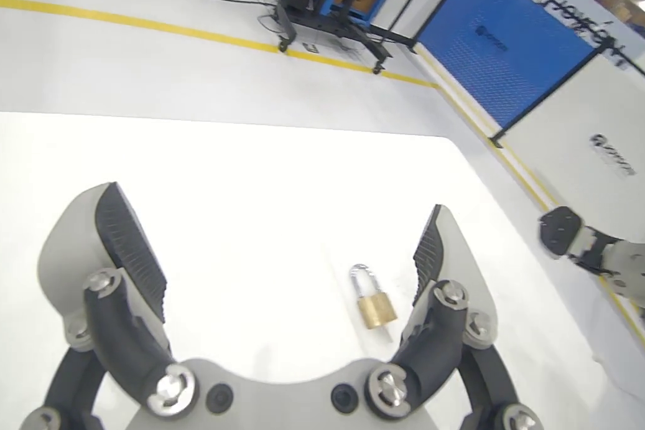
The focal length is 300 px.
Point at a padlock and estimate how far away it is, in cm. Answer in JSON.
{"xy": [376, 310], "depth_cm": 34.1}
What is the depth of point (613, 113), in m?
2.10
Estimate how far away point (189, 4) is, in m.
1.98
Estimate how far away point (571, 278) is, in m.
2.09
